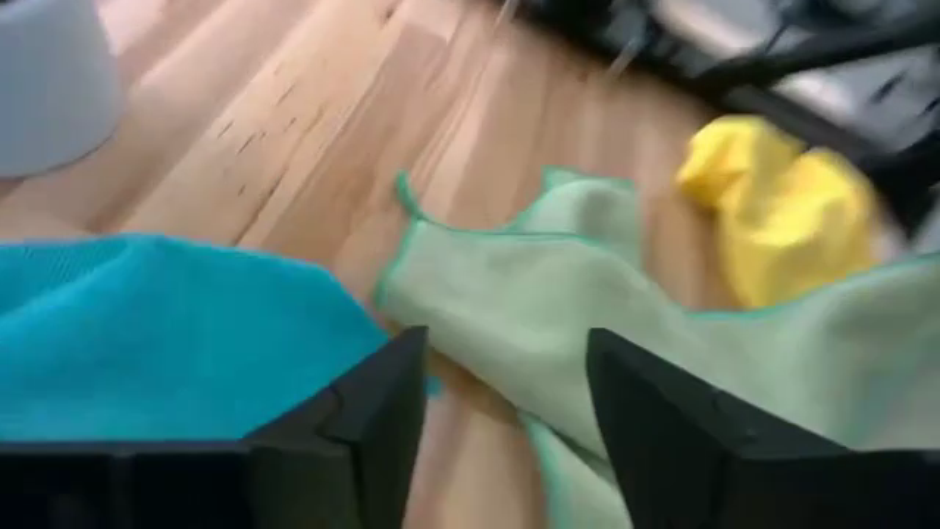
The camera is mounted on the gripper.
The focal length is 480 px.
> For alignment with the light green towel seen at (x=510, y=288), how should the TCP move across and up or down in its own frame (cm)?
1.0 to the right and 4.5 down
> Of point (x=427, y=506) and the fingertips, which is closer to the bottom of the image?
point (x=427, y=506)
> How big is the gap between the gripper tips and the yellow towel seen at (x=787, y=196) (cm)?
34.6
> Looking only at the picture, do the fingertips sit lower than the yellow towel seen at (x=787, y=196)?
yes
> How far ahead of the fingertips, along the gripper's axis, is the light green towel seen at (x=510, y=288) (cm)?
14.8
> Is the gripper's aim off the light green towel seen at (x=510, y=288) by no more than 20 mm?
no
